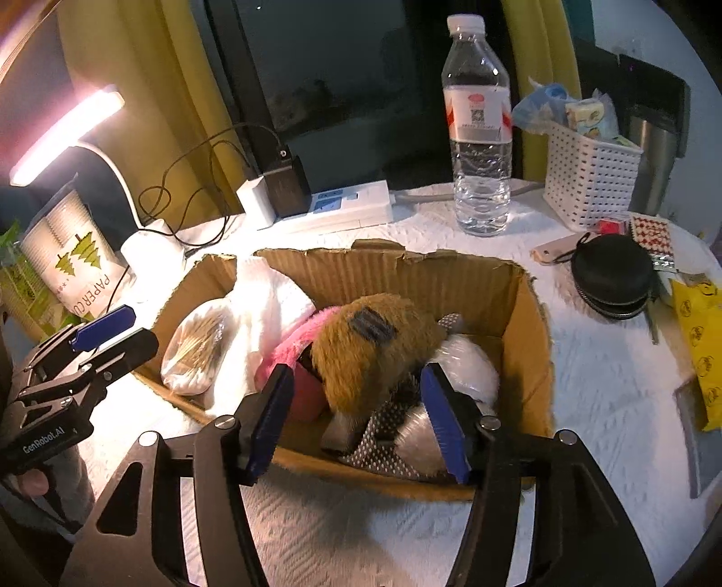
> Could you estimate how far the spot at pixel x=259, y=113 is from the camera? (Unit: inches)
22.0 inches
> Quick one: depth of the spot at pixel x=358, y=174? (Unit: inches)
32.2 inches
> From the camera, how far is the spot at pixel x=284, y=331? (Unit: inches)
7.2 inches
> Along the viewing direction, how far away is the spot at pixel x=542, y=90? (Unit: inches)
8.1 inches
> Depth to the spot at pixel x=418, y=313, please. (Unit: inches)
6.0 inches
